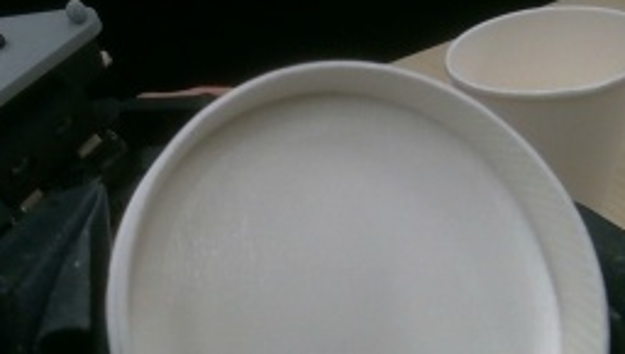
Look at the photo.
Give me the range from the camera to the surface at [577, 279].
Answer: 78 millimetres
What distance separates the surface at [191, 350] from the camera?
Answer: 70 millimetres
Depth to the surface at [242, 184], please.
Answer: 80 millimetres
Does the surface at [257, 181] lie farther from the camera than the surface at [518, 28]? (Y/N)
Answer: N
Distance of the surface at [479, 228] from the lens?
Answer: 86 millimetres
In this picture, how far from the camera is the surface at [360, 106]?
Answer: 85 millimetres
